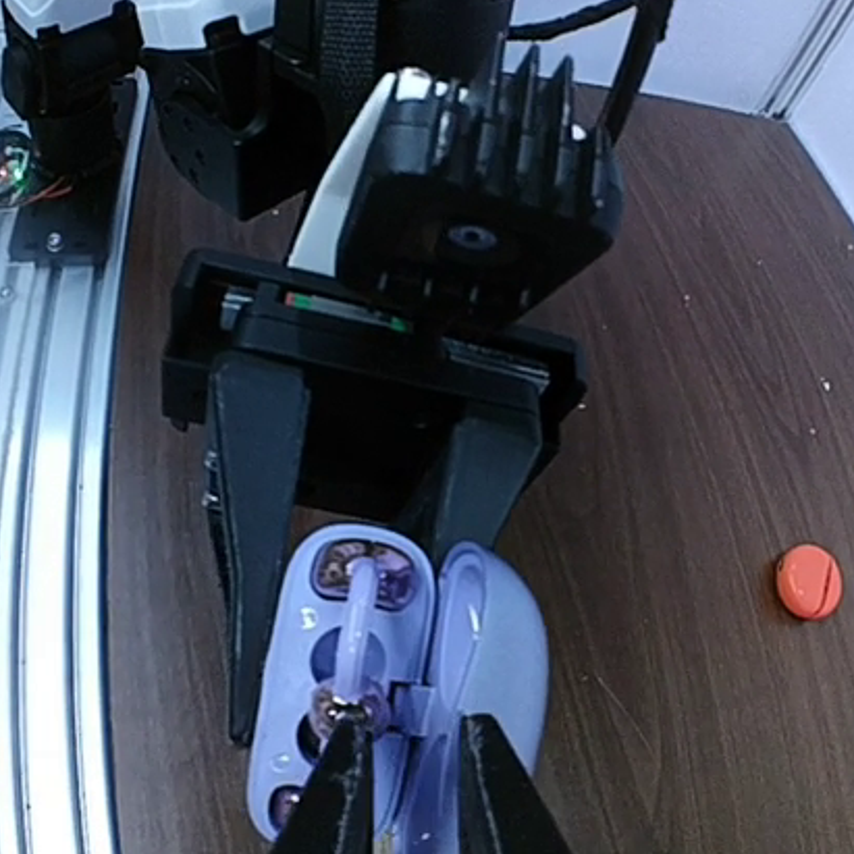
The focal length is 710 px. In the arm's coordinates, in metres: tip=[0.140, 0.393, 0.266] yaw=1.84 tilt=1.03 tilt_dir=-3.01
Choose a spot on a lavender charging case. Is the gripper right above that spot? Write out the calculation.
Lavender charging case: at (447, 678)
Going straight down, the gripper lands at: (394, 757)
Offset right in the image ≈ 0.008 m
Offset up in the image ≈ 0.012 m
Image right, in the arm's axes = (cos(yaw), sin(yaw)) = (cos(1.84), sin(1.84)) = (-0.266, 0.964)
Image up, in the arm's axes = (-sin(yaw), cos(yaw)) = (-0.964, -0.266)
Move = offset right * image right + offset up * image up = 0.008 * (-0.266, 0.964) + 0.012 * (-0.964, -0.266) = (-0.014, 0.005) m
Target = tip + move = (0.140, 0.393) + (-0.014, 0.005) = (0.126, 0.398) m
Length of the move = sqrt((-0.014)^2 + 0.005^2) = 0.015 m
Lined up (within 0.02 m)? 0.015 < 0.02, so yes
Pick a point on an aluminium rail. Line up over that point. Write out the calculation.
Aluminium rail: at (1, 564)
Going straight down, the gripper lands at: (394, 757)
Offset right in the image ≈ -0.168 m
Offset up in the image ≈ 0.093 m
Image right, in the arm's axes = (cos(yaw), sin(yaw)) = (cos(1.84), sin(1.84)) = (-0.266, 0.964)
Image up, in the arm's axes = (-sin(yaw), cos(yaw)) = (-0.964, -0.266)
Move = offset right * image right + offset up * image up = -0.168 * (-0.266, 0.964) + 0.093 * (-0.964, -0.266) = (-0.045, -0.187) m
Target = tip + move = (0.140, 0.393) + (-0.045, -0.187) = (0.095, 0.206) m
Length of the move = sqrt((-0.045)^2 + (-0.187)^2) = 0.192 m
Already lined up (within 0.02 m)? 0.192 >= 0.02, so no
